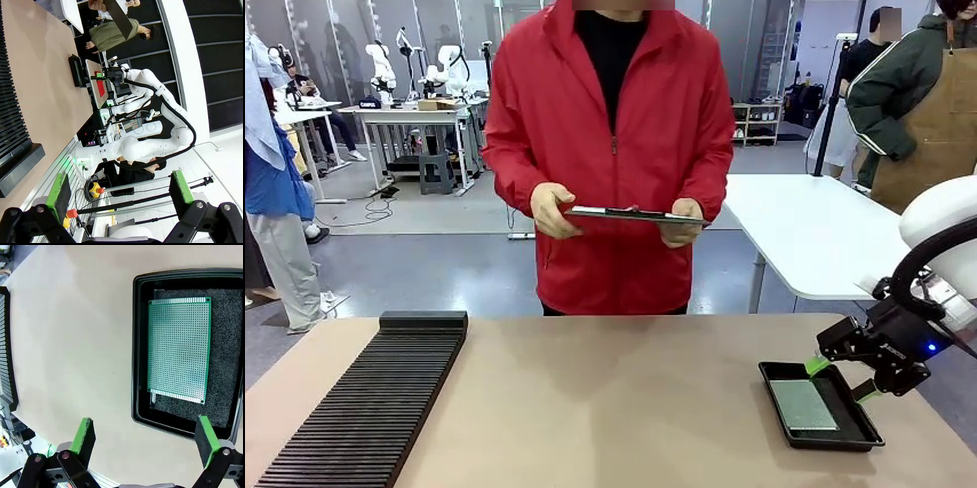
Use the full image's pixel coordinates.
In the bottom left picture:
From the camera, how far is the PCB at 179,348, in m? Approximately 0.204 m.
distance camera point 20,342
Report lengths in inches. Approximately 20.7 in.
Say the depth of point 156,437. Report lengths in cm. Approximately 25.5 cm.
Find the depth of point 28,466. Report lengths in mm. Approximately 85 mm.
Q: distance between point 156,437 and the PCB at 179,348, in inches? Approximately 5.5 in.
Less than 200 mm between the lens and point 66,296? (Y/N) N.
